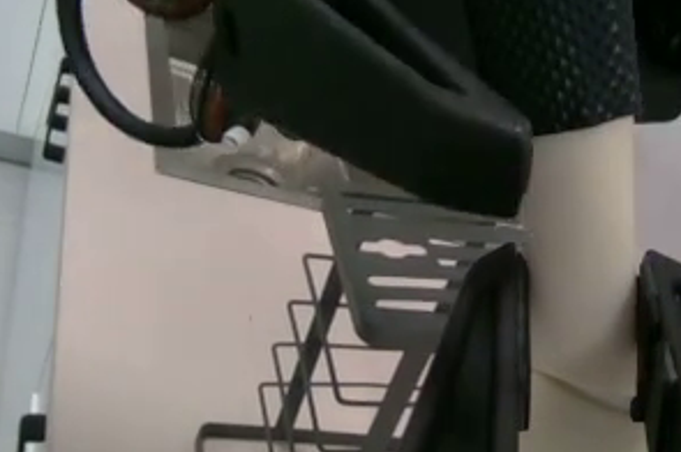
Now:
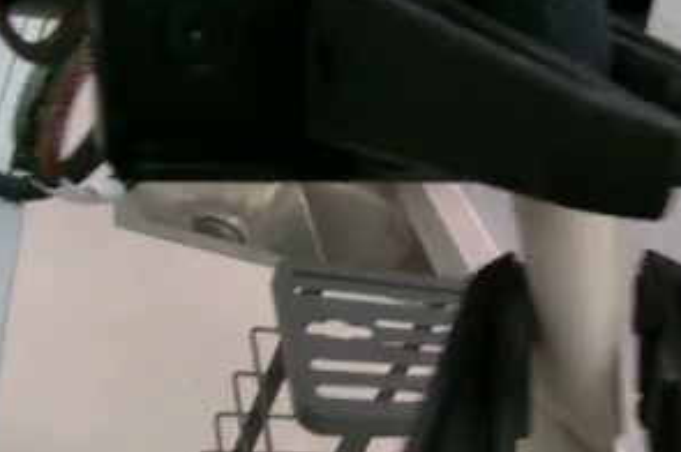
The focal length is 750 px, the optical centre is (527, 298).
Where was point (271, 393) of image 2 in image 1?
[327, 318]
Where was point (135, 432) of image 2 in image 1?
[193, 369]
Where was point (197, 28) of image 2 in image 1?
moved
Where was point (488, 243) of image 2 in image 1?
hidden
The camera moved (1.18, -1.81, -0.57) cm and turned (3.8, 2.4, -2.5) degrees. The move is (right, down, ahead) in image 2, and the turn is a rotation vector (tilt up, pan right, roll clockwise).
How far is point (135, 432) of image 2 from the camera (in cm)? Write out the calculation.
In image 1: (193, 369)
Lens distortion: small
Without the rotation = (193, 369) rotated by (-3.8, -2.4, 2.5) degrees = (148, 406)
Parallax in y = 406 − 432 = -26 px
Pixels from centre = 406 − 298 = 108 px
Depth = (focal length × move down − pixels from centre × move ahead) / parallax = (750 × (-1.81) − 108 × (-0.57)) / (-26) = (-1357.5 − (-61.56)) / (-26) = -1295.94 / (-26) = 49.8 cm
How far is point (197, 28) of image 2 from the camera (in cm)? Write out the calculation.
In image 1: it moved, so can't triangulate
Depth by eye ≈ 12.1 cm
